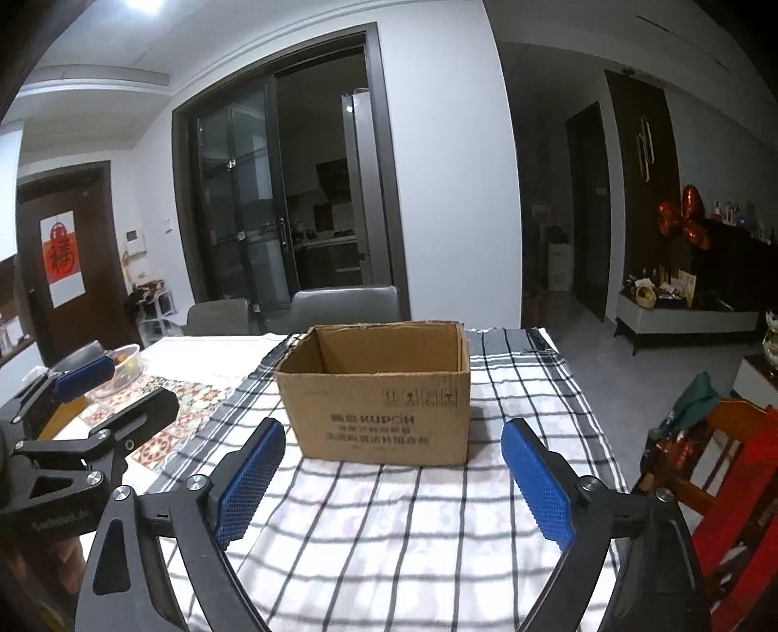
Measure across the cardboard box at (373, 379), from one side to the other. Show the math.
Actual size ~ 20.2 cm
Opposite edges: (373, 324), (373, 463)
Size in pixels = 463 - 324 = 139 px
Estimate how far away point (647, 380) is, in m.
1.45
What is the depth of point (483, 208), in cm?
130.3
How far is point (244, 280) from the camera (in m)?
1.84
